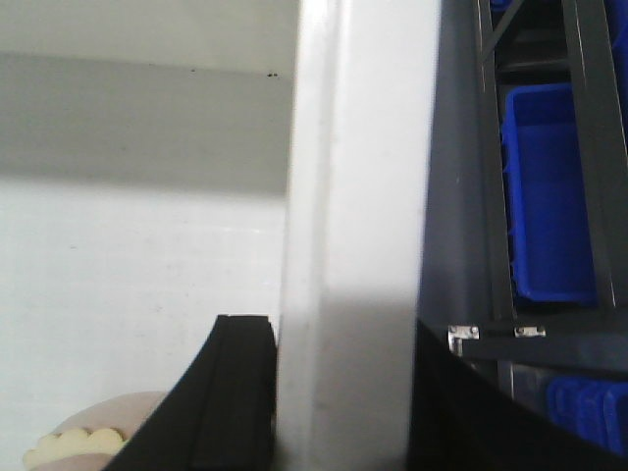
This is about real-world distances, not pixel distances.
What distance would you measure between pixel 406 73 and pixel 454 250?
3.473 feet

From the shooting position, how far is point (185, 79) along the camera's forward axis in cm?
28.7

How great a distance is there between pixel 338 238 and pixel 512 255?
3.090ft

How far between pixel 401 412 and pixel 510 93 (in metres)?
0.976

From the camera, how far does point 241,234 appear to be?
28.2 cm

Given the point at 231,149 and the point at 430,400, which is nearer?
the point at 430,400

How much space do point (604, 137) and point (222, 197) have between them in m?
0.416

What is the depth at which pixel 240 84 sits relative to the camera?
0.287 meters

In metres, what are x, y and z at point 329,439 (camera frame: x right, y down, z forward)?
(0.002, 0.033, 0.074)

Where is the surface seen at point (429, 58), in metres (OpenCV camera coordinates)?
(0.018, -0.025, 0.075)

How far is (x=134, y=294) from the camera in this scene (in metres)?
0.280

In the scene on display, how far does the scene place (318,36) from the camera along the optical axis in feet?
0.270

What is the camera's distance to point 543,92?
957 mm

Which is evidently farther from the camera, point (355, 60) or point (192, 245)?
point (192, 245)

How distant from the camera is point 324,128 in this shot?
0.081 meters

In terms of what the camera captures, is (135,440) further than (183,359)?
No

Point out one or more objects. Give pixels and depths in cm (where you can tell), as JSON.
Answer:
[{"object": "blue bin", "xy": [549, 196], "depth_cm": 95.7}, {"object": "dark shelf rack", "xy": [491, 147]}]

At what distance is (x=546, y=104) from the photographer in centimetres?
97.1
